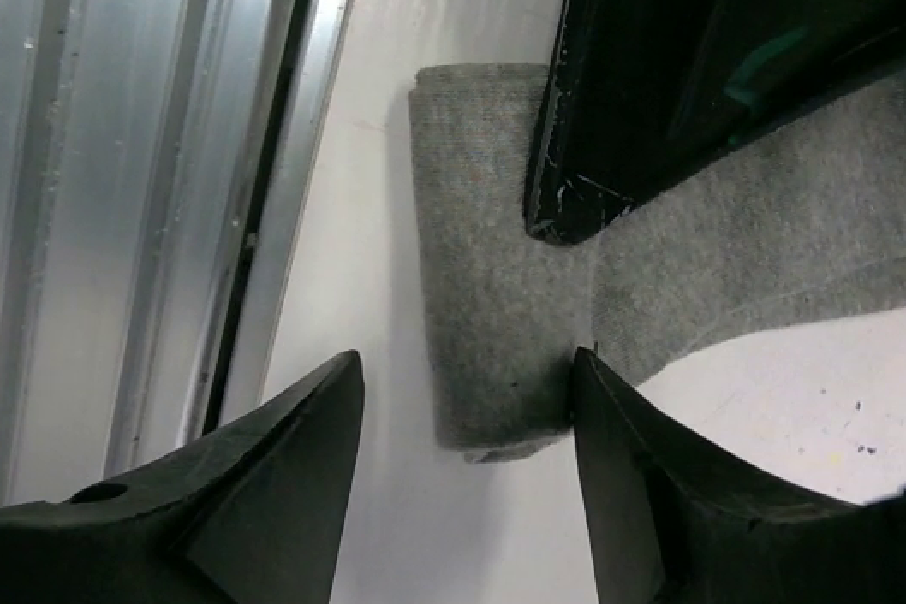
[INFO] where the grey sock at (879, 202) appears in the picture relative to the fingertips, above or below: above
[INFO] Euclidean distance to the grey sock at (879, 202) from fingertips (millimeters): 121
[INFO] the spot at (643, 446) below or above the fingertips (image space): below
